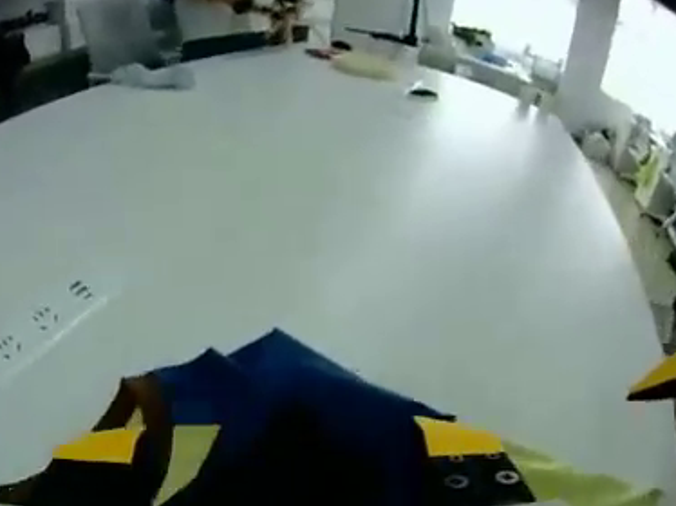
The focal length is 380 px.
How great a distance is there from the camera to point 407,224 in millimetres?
442

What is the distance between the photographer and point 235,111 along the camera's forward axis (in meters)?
0.657

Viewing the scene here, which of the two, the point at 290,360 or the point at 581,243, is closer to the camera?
the point at 290,360

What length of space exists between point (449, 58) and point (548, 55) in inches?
104.72

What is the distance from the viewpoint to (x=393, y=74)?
3.882 feet

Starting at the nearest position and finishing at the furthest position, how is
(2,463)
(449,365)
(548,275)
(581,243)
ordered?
(2,463), (449,365), (548,275), (581,243)

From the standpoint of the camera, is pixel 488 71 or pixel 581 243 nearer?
pixel 581 243

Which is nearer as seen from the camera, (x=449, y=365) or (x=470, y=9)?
(x=449, y=365)

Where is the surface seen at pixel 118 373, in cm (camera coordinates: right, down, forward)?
(-14.9, 8.4, 22.4)

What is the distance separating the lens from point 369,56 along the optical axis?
1340mm

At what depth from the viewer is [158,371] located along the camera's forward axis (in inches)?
9.07

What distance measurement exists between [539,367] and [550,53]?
214.85 inches

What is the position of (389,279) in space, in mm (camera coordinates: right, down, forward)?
(49, 24, 358)

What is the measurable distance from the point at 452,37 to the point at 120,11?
270.3 centimetres

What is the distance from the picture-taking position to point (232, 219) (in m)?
0.387

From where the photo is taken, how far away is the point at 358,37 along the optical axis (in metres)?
1.620

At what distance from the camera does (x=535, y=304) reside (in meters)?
0.370

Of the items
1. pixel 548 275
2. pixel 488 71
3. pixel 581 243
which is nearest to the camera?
pixel 548 275

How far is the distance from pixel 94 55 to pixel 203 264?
175.5 cm

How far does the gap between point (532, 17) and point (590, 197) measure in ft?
16.007

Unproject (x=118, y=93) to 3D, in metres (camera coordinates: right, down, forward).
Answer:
(-0.477, -0.365, 0.702)

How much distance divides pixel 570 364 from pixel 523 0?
539.9 cm

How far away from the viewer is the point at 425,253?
0.402m
